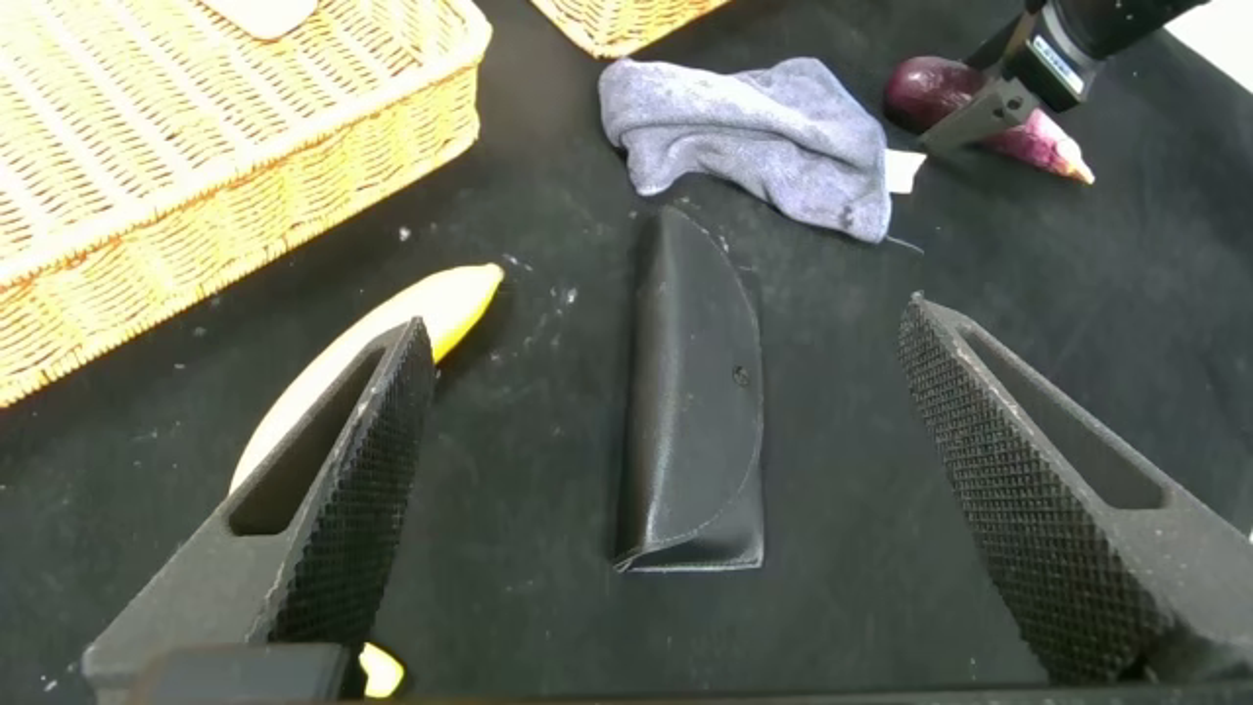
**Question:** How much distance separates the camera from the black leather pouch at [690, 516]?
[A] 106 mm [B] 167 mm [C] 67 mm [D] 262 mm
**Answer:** [D]

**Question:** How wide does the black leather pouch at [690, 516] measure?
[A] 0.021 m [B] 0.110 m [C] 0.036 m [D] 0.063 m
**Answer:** [D]

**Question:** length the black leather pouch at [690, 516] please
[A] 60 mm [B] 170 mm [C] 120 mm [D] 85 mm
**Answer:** [B]

